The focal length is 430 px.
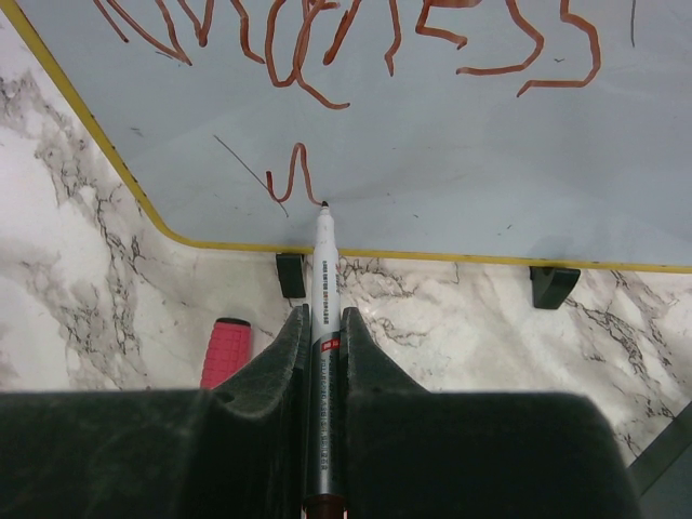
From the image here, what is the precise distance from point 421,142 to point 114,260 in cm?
19.8

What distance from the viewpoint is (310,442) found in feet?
0.32

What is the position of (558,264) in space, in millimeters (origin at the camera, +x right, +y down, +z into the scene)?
(111, 1, 223)

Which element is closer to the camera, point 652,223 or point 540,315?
point 652,223

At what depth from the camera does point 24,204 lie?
268 millimetres

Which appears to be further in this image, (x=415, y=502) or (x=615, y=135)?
(x=615, y=135)

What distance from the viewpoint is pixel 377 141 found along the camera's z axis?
16.1cm

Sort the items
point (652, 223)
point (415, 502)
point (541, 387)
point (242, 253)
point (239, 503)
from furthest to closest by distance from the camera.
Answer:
1. point (242, 253)
2. point (541, 387)
3. point (652, 223)
4. point (239, 503)
5. point (415, 502)

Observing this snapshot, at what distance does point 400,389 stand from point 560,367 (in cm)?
17.9

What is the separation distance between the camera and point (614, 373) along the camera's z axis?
22.2 cm

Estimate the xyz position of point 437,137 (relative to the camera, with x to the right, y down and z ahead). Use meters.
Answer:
(0.033, -0.046, 0.158)

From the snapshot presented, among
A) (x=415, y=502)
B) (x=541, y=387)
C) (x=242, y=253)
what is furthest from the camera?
(x=242, y=253)

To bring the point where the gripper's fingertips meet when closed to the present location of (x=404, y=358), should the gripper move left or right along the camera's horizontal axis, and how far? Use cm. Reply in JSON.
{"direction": "right", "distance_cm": 3.6}

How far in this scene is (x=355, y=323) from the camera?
0.13m

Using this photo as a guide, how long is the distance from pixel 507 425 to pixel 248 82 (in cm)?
14.0

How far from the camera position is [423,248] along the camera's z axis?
0.22 meters

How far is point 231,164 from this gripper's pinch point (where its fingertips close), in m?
0.08

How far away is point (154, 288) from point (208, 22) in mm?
166

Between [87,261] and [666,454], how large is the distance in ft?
1.07

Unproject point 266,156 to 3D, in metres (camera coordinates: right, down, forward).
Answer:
(-0.033, -0.043, 0.171)

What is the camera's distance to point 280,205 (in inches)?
7.79

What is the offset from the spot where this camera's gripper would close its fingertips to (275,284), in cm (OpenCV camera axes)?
(-3.7, -0.7, 9.6)

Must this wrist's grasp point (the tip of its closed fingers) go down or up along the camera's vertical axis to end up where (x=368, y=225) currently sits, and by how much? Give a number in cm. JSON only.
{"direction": "up", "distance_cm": 3.8}

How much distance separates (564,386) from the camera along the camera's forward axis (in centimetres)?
22.1

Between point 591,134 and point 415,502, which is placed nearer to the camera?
point 415,502

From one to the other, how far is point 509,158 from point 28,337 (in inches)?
10.66

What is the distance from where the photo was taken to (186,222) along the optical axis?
0.21m
